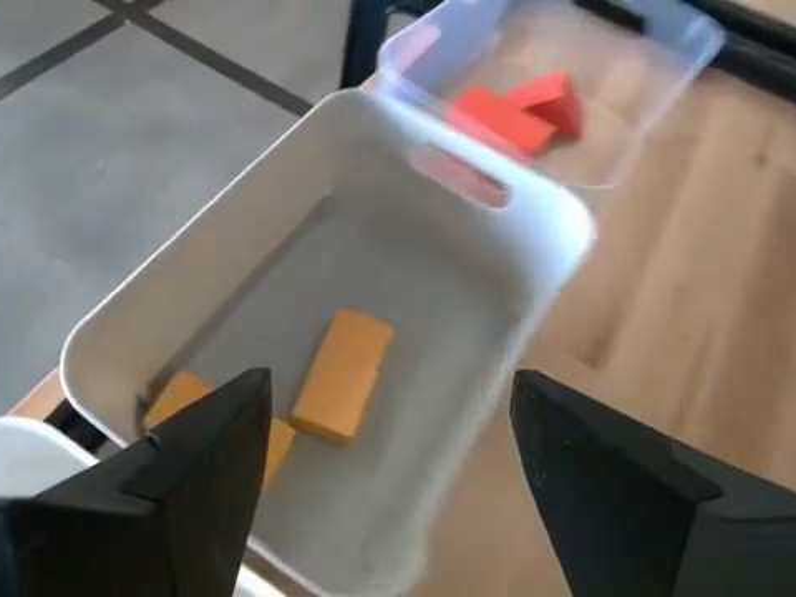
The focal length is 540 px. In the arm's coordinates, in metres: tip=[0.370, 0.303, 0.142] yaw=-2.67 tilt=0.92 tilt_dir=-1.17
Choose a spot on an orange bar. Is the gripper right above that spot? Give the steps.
Orange bar: pixel (344, 373)
Where the gripper would land: (347, 531)
Error right in the picture ≈ -0.003 m
Error up in the picture ≈ 0.068 m
Picture right, in the arm's axes = (cos(yaw), sin(yaw)) = (cos(-2.67), sin(-2.67)) = (-0.891, -0.454)
Picture up, in the arm's axes = (-sin(yaw), cos(yaw)) = (0.454, -0.891)
Move = error right × picture right + error up × picture up = -0.003 × (-0.891, -0.454) + 0.068 × (0.454, -0.891) = (0.034, -0.059) m
New position = tip + move = (0.370, 0.303) + (0.034, -0.059) = (0.404, 0.244) m
Distance to move = √(0.034² + (-0.059)²) = 0.068 m
Lined up (within 0.02 m)? 0.068 ≥ 0.02, so no
